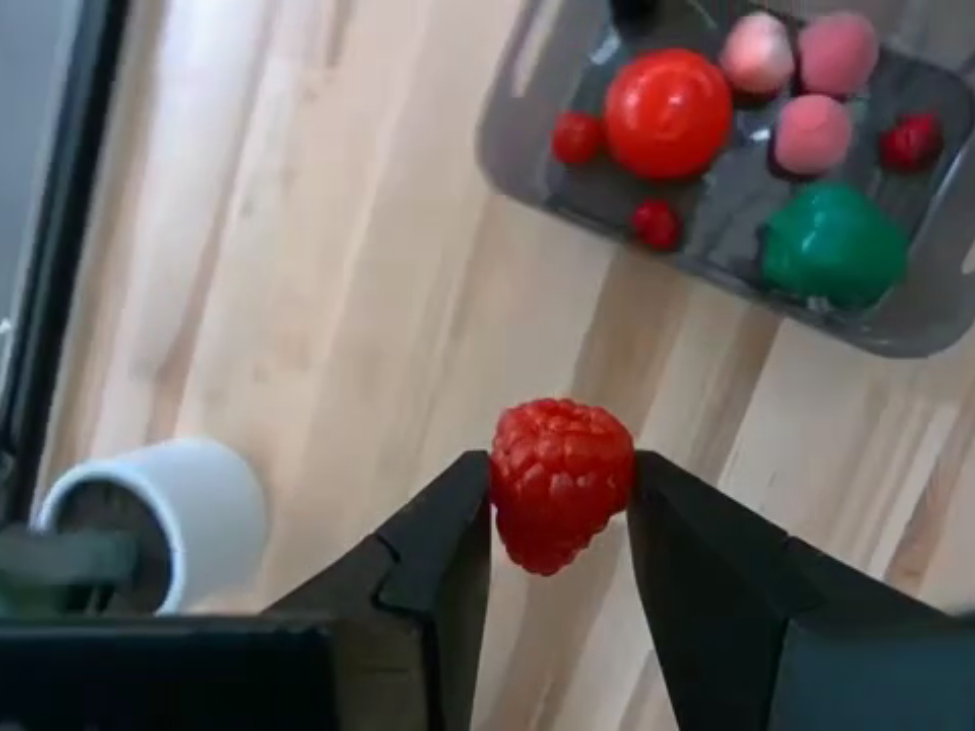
The physical width of the red ball near <671, 94> comes out to 5 centimeters.
Comparing how far the red berry near <579, 133> and the red raspberry near <561, 445> are from the camera, the nearer is the red raspberry.
The range from the camera to the red ball near <671, 94> is 28 centimeters.
